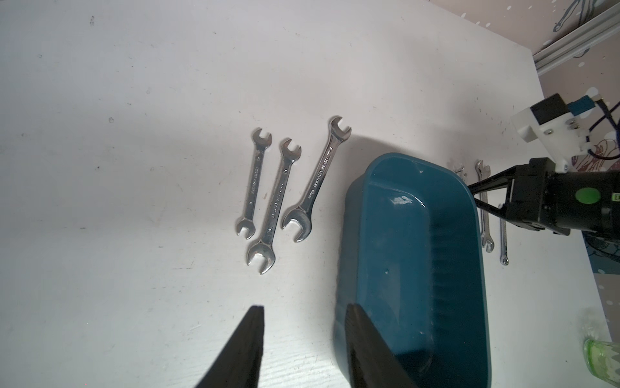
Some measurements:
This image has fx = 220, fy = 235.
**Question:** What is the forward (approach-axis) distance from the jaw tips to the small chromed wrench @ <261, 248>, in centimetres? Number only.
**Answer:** 12.1

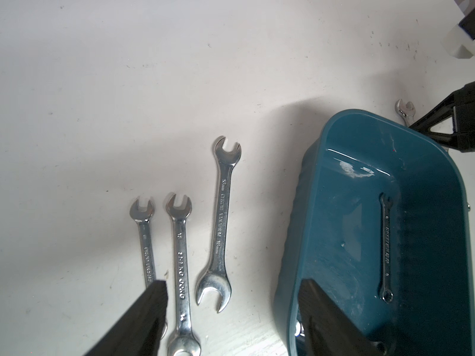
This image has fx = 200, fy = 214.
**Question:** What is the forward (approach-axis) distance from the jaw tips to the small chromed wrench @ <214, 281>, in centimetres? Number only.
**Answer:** 7.4

